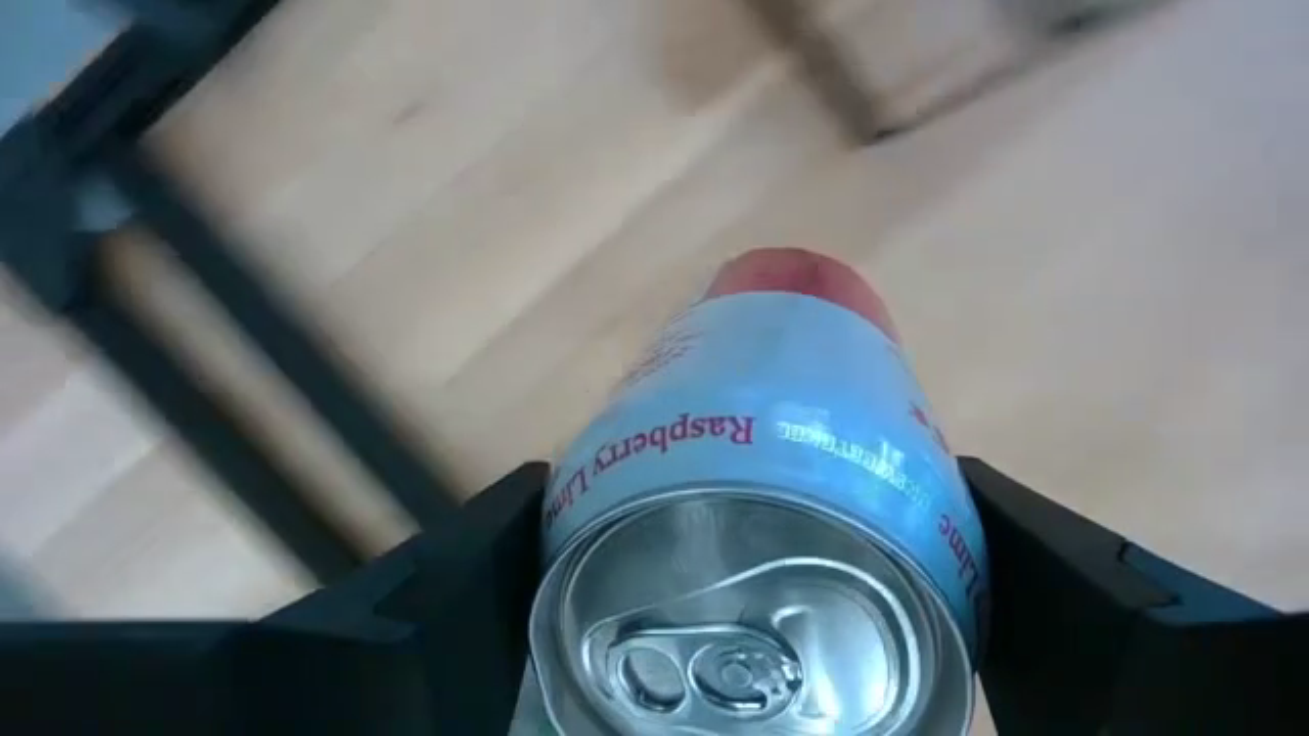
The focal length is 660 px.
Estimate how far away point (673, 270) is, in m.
0.295
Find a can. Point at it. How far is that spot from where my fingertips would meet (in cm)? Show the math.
Where the fingertips would meet: pixel (721, 491), depth ≈ 11.0 cm
Can: pixel (757, 606), depth ≈ 7.7 cm
Ahead = object depth - fingertip depth = 7.7 - 11.0 = -3.3 cm
Right of the fingertips ≈ 0.1 cm
Down from the fingertips ≈ 0.8 cm
Distance = √(ahead² + right² + down²) = √((-3.3)² + 0.1² + 0.8²) = 3.4 cm
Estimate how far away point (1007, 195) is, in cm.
28.7
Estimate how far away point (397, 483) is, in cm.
30.4
